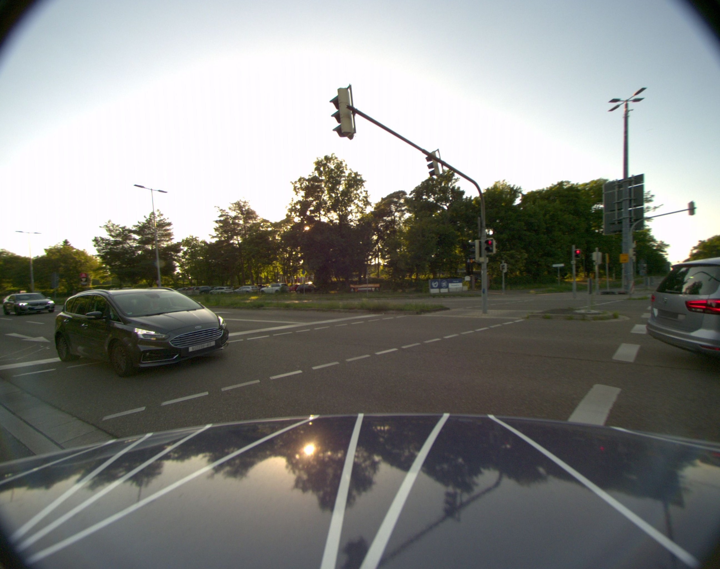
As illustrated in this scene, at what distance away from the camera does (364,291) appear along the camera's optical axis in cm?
3225

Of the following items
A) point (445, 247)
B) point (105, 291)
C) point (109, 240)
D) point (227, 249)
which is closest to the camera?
point (445, 247)

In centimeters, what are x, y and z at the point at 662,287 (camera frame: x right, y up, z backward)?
(431, -1, -362)

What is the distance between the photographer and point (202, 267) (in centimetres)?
6102

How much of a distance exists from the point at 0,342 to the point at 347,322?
13.0 meters

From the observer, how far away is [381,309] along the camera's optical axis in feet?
38.5

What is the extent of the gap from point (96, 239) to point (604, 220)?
62921 millimetres

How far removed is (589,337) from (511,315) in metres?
3.88

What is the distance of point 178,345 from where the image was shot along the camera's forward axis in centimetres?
487

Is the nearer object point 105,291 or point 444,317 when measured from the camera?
point 444,317

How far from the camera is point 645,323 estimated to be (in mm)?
3681

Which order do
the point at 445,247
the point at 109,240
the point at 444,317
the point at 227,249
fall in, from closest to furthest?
the point at 444,317 → the point at 445,247 → the point at 109,240 → the point at 227,249

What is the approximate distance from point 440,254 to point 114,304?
31.3m

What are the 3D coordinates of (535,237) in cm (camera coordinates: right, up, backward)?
(2306, 666, -3356)

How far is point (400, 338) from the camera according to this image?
7.21 m

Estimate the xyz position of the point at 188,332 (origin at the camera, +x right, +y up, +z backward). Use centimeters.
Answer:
(-339, -88, -494)

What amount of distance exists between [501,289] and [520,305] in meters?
19.6

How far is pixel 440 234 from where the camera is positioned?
32176 mm

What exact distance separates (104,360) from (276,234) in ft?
176

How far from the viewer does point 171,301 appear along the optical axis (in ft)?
20.6

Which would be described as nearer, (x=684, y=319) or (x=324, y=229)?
(x=684, y=319)

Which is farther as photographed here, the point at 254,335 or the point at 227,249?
the point at 227,249

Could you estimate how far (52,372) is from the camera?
5638 mm
